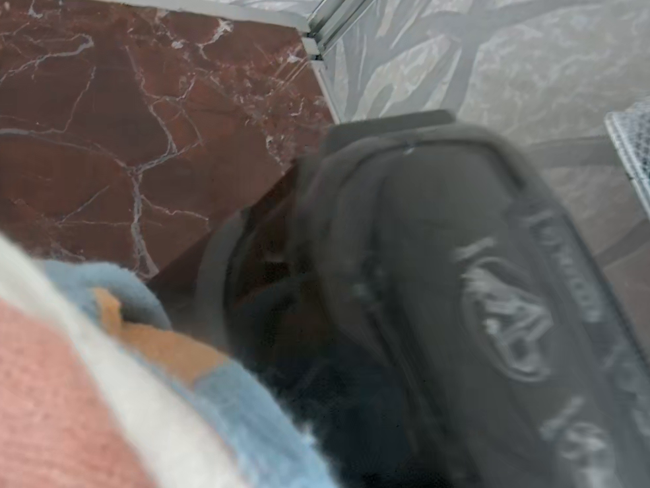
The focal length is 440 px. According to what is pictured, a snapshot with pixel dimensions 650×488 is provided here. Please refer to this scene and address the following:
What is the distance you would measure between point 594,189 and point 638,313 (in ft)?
0.36

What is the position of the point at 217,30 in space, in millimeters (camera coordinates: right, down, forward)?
(-109, -194, 446)

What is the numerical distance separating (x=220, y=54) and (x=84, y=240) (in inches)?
9.40

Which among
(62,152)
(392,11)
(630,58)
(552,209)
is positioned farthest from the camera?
(392,11)

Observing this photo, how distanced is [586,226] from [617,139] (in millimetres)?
147

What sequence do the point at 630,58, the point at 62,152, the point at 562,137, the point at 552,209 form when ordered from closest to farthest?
the point at 552,209 → the point at 62,152 → the point at 630,58 → the point at 562,137

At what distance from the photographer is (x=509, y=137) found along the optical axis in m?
0.52

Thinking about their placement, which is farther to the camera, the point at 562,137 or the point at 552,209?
the point at 562,137

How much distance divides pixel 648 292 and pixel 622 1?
228mm

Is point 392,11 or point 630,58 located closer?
point 630,58

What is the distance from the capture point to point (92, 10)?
1.146 ft

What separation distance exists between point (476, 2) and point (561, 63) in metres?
0.10

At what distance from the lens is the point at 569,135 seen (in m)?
0.49

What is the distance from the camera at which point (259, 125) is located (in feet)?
1.44

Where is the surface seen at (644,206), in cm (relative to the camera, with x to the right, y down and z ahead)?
(19.6, -1.9, 35.3)

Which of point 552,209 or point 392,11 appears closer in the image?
point 552,209

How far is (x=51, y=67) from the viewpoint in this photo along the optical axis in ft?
1.00

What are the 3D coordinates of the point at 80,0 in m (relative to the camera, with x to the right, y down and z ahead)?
(-0.198, -0.186, 0.344)

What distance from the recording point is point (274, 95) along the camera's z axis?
18.57 inches

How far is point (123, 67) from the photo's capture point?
1.148ft

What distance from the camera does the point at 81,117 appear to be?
307 millimetres

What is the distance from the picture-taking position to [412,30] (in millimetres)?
567

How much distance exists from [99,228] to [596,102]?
43.8 cm
